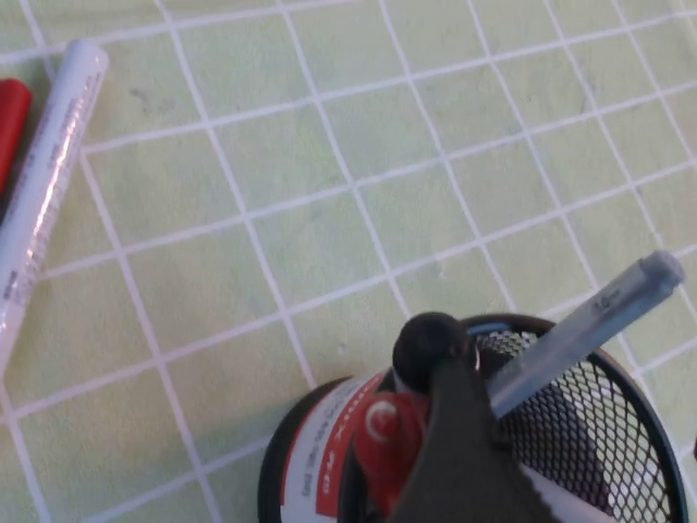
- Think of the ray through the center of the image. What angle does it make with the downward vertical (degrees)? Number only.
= 26
